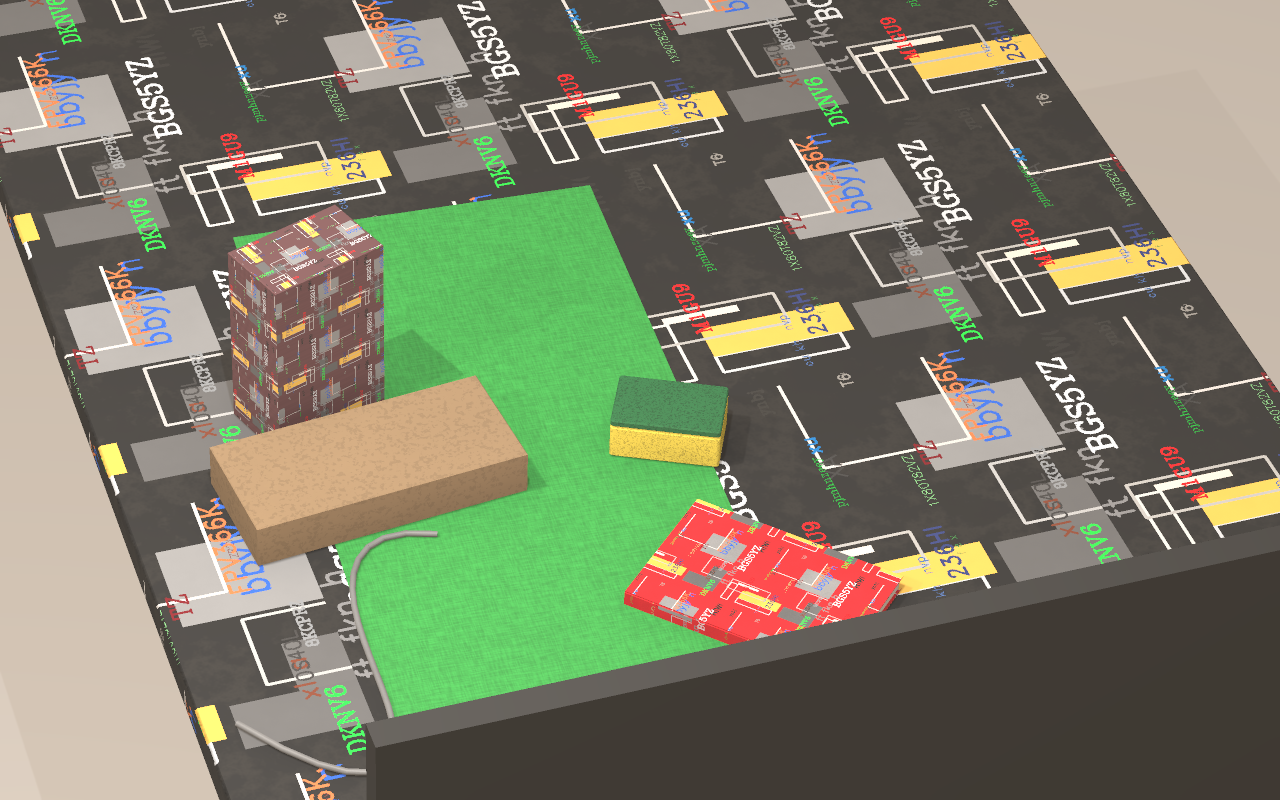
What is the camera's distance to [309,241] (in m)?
3.176

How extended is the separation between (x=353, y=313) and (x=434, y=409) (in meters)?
0.098

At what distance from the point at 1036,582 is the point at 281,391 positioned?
0.880 meters

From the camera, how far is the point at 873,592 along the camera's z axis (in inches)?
122.90

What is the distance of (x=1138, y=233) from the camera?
136.99 inches

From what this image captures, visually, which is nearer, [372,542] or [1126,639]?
[1126,639]

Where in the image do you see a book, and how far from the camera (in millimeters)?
[753,579], 3128 millimeters

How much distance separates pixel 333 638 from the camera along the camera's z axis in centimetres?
308.4

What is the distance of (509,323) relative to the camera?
3.363m

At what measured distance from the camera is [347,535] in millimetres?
3159

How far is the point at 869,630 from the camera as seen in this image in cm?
244.4

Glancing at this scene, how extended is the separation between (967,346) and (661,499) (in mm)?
311

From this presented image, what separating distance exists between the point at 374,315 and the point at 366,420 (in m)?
0.080

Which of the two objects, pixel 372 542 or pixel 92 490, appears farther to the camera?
pixel 92 490

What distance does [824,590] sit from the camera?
312.2 centimetres

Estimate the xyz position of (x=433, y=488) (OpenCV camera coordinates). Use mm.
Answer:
(-155, 67, 3167)

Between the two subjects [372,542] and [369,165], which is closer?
[372,542]

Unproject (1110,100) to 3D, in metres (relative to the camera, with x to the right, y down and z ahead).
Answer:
(0.534, -0.340, 4.774)
